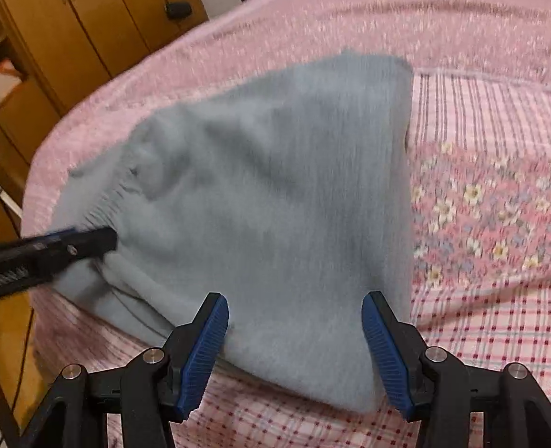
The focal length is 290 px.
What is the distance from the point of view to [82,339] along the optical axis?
16.8 cm

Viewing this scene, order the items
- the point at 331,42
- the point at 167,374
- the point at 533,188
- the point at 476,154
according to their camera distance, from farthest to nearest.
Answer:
the point at 331,42 → the point at 476,154 → the point at 533,188 → the point at 167,374

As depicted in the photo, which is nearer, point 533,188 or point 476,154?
point 533,188

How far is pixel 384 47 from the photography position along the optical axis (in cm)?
22.7

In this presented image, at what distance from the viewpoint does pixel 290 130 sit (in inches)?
5.51

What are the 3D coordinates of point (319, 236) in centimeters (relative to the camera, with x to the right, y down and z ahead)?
(1.9, 0.5, 12.7)

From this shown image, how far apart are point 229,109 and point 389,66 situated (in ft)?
0.311

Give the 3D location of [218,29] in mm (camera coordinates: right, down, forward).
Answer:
(-135, -437, 555)

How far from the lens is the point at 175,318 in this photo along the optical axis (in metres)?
0.136

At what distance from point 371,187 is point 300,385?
8.7 cm

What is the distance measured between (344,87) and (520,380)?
145mm

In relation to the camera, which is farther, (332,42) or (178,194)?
(332,42)

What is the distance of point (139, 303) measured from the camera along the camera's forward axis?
0.154 metres

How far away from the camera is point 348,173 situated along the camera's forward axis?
12.6 centimetres

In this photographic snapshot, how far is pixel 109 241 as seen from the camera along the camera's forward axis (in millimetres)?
167

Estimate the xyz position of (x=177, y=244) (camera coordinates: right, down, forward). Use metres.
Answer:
(-0.054, 0.011, 0.155)

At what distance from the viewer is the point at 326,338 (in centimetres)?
11.0

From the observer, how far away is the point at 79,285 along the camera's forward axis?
7.05 inches

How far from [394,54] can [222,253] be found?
0.221m

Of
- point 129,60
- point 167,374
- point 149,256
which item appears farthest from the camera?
point 129,60

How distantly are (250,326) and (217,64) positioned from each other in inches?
13.18

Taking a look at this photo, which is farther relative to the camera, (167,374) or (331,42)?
(331,42)

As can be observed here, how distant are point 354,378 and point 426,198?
0.091 m
